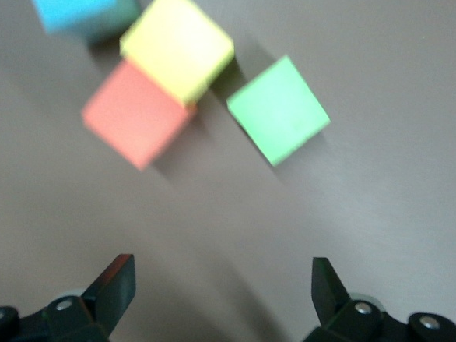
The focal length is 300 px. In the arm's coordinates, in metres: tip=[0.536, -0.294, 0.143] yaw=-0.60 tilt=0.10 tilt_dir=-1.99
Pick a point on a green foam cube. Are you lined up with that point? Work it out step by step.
Green foam cube: pixel (277, 110)
Going straight down, the gripper lands at: (230, 192)
Error right in the image ≈ 0.041 m
Error up in the image ≈ 0.084 m
Image right, in the arm's axes = (cos(yaw), sin(yaw)) = (cos(-0.60), sin(-0.60)) = (0.825, -0.565)
Image up, in the arm's axes = (-sin(yaw), cos(yaw)) = (0.565, 0.825)
Move = error right * image right + error up * image up = 0.041 * (0.825, -0.565) + 0.084 * (0.565, 0.825) = (0.081, 0.046) m
Goal = tip + move = (0.536, -0.294) + (0.081, 0.046) = (0.617, -0.248) m
Distance to move = sqrt(0.081^2 + 0.046^2) = 0.093 m
Lined up (within 0.02 m)? 0.093 >= 0.02, so no
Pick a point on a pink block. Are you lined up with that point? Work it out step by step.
Pink block: pixel (130, 112)
Going straight down, the gripper lands at: (230, 192)
Error right in the image ≈ -0.075 m
Error up in the image ≈ 0.085 m
Image right, in the arm's axes = (cos(yaw), sin(yaw)) = (cos(-0.60), sin(-0.60)) = (0.825, -0.565)
Image up, in the arm's axes = (-sin(yaw), cos(yaw)) = (0.565, 0.825)
Move = error right * image right + error up * image up = -0.075 * (0.825, -0.565) + 0.085 * (0.565, 0.825) = (-0.014, 0.113) m
Goal = tip + move = (0.536, -0.294) + (-0.014, 0.113) = (0.522, -0.181) m
Distance to move = sqrt((-0.014)^2 + 0.113^2) = 0.114 m
Lined up (within 0.02 m)? 0.114 >= 0.02, so no
